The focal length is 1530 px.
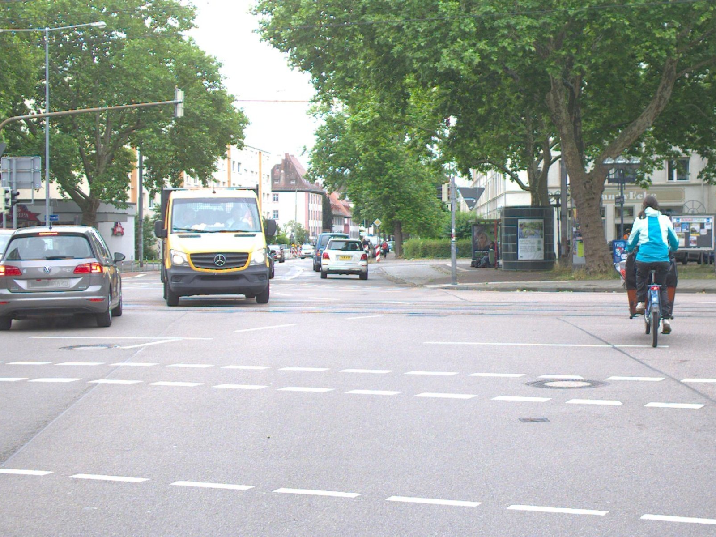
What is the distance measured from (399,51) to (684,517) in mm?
43606

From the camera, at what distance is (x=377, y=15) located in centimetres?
4704

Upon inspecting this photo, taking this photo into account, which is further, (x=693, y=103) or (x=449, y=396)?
(x=693, y=103)

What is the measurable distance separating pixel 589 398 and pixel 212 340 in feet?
26.6

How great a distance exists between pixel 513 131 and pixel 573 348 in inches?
2250

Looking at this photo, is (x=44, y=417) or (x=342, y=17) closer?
(x=44, y=417)

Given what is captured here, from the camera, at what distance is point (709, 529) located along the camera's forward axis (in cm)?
796

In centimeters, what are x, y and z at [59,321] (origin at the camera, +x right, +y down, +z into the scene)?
(-491, 87, 2529)

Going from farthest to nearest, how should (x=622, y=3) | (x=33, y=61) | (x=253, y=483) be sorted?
(x=33, y=61)
(x=622, y=3)
(x=253, y=483)

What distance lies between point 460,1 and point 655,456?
117 ft

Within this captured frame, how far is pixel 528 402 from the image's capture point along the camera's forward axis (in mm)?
13344

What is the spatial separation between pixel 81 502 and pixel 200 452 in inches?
79.4

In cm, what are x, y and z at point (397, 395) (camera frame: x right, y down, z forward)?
(36, 115, 1393)

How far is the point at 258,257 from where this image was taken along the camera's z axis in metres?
29.1

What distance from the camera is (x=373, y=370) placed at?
53.4 feet

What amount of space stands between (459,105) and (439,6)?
19803 mm

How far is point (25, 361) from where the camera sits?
18041 mm

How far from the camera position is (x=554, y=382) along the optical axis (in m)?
14.9

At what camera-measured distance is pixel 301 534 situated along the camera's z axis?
25.9 feet

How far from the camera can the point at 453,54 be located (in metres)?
46.2

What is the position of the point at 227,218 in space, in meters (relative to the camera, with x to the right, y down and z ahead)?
(-2.70, -1.03, 31.80)

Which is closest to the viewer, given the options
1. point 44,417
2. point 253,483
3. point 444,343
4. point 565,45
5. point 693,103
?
point 253,483

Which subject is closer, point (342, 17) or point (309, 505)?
point (309, 505)
